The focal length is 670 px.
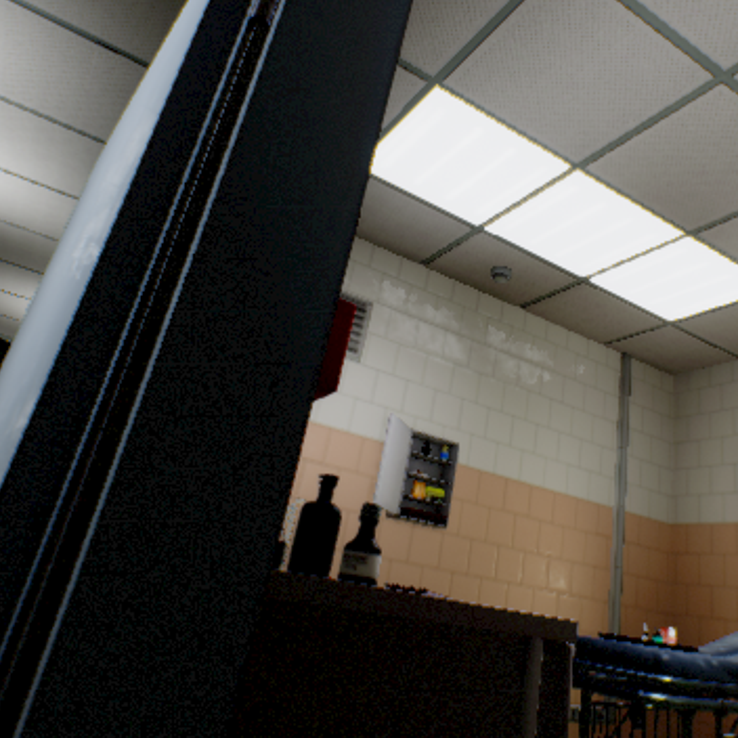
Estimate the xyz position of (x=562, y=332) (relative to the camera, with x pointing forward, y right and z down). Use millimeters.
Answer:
(5840, 1762, -339)

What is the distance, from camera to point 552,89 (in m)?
3.17

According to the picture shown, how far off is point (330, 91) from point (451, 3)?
7.25 feet

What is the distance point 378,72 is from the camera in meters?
1.08

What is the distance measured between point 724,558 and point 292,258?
5.68 metres

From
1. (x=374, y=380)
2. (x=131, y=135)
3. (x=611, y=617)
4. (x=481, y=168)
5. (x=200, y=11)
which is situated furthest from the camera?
(x=611, y=617)

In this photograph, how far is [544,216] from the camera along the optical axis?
4263 millimetres

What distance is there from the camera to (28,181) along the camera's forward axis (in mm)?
5351

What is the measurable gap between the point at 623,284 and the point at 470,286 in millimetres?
1244

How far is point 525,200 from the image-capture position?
4155 millimetres

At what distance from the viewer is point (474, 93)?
131 inches

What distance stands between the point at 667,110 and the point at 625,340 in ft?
9.93

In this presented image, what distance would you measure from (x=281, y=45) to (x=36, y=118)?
416 centimetres

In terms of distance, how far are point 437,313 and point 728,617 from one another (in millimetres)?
3381

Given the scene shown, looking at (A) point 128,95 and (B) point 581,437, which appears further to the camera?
(B) point 581,437

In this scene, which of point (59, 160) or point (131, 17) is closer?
point (131, 17)

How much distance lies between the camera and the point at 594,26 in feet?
9.03

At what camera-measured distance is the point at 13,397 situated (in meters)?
1.26

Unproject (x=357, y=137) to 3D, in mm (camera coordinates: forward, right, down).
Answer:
(1040, -14, -368)

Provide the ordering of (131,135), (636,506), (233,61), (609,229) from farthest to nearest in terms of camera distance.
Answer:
1. (636,506)
2. (609,229)
3. (131,135)
4. (233,61)

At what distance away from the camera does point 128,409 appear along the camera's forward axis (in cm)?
88

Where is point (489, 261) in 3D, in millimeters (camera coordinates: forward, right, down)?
(4986, 937, -834)

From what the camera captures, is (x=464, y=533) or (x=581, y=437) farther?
(x=581, y=437)
